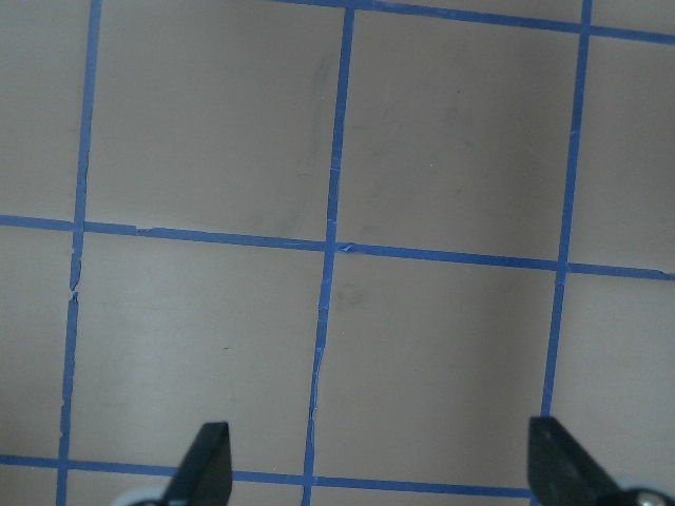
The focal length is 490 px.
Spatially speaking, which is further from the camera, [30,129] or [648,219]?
[648,219]

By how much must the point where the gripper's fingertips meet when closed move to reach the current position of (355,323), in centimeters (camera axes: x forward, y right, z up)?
(32.6, 0.5, -1.0)

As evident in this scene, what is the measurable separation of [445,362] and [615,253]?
205mm

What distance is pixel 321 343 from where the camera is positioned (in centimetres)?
48.5

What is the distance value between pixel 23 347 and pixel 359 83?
41.4cm

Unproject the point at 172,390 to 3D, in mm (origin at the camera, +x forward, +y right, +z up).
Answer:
(480, -163, -133)

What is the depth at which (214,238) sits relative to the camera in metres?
0.48

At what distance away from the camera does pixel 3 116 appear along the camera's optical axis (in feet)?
1.52

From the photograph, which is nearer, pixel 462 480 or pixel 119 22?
pixel 119 22

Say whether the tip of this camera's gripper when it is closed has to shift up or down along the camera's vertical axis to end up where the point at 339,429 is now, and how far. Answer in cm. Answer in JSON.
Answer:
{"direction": "down", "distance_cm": 11.7}

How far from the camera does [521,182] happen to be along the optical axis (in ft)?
1.60

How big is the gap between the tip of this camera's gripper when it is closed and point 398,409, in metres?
0.35

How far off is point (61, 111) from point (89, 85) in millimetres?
36

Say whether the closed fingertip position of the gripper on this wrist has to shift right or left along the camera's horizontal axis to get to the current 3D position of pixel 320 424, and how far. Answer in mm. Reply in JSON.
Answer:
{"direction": "left", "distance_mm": 31}

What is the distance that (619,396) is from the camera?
0.50 metres

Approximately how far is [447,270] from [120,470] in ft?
1.24

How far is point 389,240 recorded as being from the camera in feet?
1.59

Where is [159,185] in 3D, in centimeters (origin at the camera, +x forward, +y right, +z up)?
(47.3, -17.3, 6.8)

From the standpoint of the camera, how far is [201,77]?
0.47 meters

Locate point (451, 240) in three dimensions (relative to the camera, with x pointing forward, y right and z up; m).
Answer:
(0.488, 0.112, 0.014)

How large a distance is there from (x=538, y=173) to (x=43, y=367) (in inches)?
20.55

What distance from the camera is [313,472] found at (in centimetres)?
48.9

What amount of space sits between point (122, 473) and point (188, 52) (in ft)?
1.36

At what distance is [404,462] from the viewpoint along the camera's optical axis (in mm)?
493
